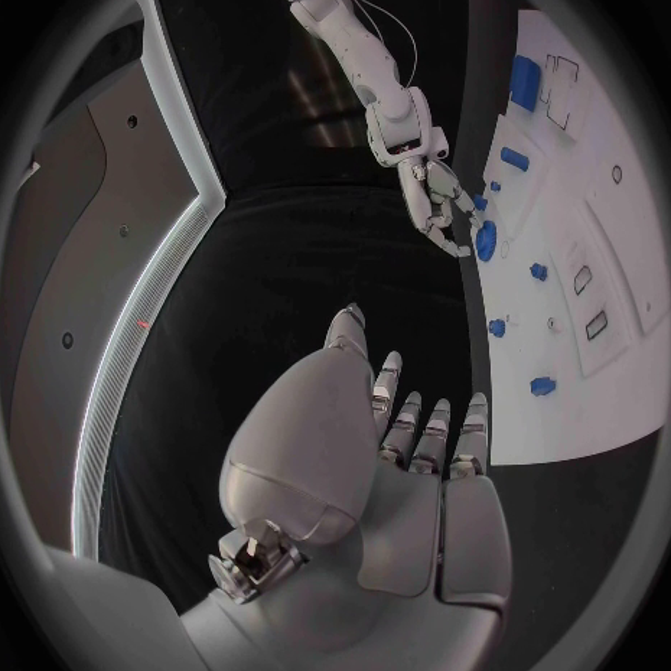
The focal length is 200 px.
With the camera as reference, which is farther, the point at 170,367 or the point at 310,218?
the point at 310,218

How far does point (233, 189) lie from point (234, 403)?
2.899ft

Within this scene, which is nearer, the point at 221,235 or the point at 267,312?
the point at 267,312

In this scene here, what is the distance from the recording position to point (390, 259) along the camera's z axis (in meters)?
0.674

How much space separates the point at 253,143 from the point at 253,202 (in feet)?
0.810

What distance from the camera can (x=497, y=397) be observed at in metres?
0.218

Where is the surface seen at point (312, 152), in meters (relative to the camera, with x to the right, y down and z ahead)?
(-0.107, -0.674, 0.754)

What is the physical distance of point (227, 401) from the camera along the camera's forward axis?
54.7 cm

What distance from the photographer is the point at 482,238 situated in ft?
0.888

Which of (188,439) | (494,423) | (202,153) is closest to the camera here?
(494,423)

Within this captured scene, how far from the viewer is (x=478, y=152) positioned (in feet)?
0.991

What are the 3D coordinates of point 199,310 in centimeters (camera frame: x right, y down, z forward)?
(-55.0, -8.2, 68.5)

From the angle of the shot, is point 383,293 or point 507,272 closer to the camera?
point 507,272

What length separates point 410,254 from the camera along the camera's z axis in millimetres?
670

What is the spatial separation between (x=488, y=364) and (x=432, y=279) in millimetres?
420

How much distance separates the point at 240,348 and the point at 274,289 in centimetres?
20.5

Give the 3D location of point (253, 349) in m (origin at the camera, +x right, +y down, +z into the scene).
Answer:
(-0.265, 0.036, 0.600)

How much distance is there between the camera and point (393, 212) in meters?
0.772

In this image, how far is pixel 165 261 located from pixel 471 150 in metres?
1.227

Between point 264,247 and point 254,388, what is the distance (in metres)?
0.471

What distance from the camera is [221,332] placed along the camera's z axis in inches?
25.09

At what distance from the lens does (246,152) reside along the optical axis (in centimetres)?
72.1

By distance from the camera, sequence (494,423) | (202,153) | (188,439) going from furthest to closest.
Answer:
(202,153) → (188,439) → (494,423)
